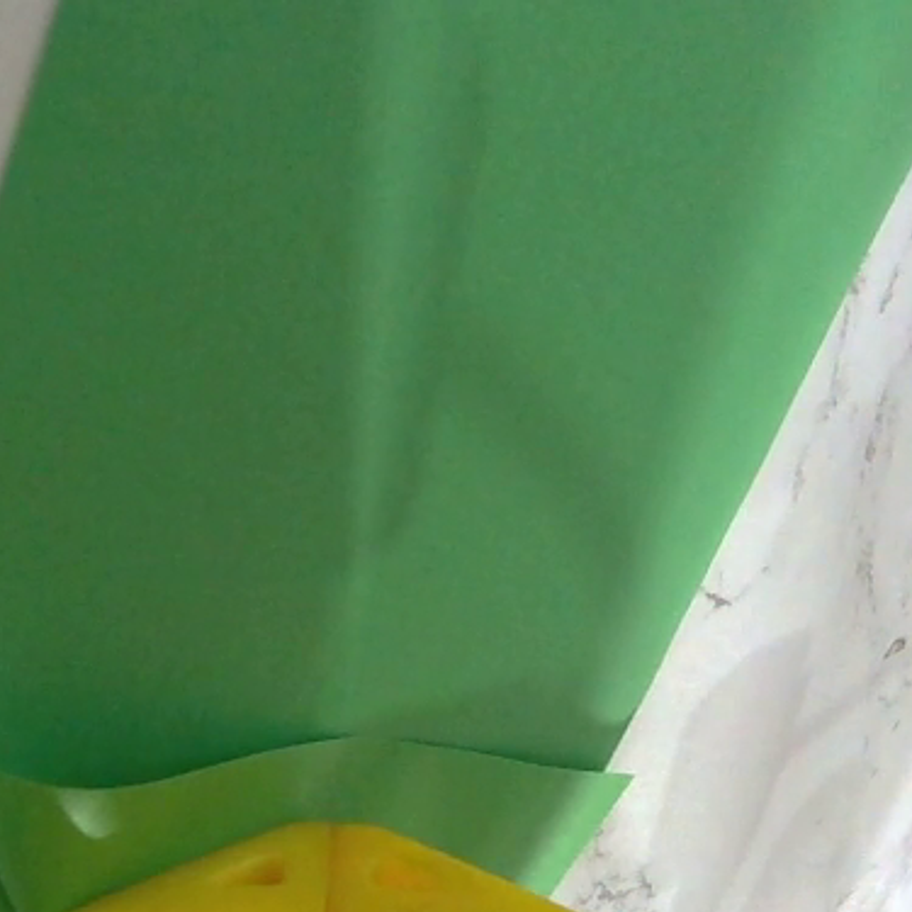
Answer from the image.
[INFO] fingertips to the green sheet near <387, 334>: 5.4 cm.
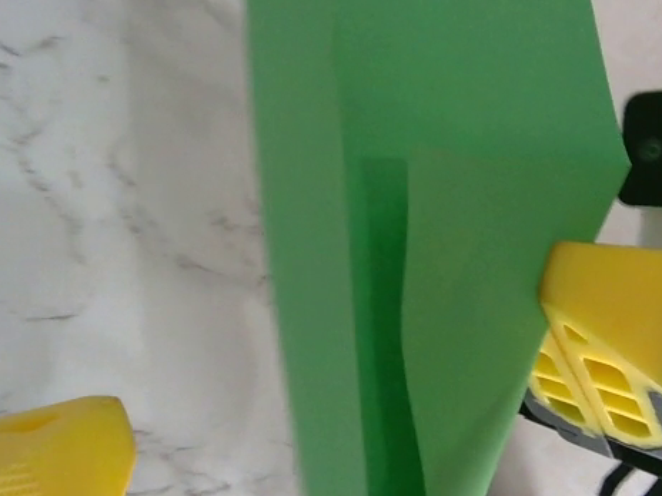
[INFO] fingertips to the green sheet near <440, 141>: 5.2 cm.
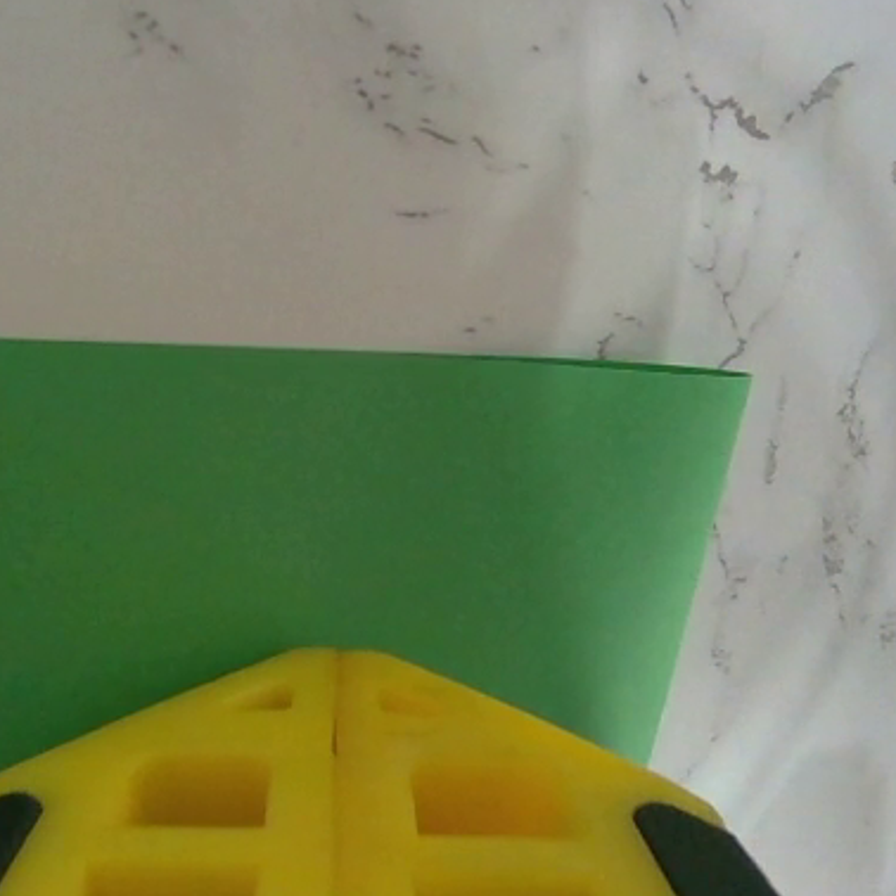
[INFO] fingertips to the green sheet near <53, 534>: 3.8 cm.
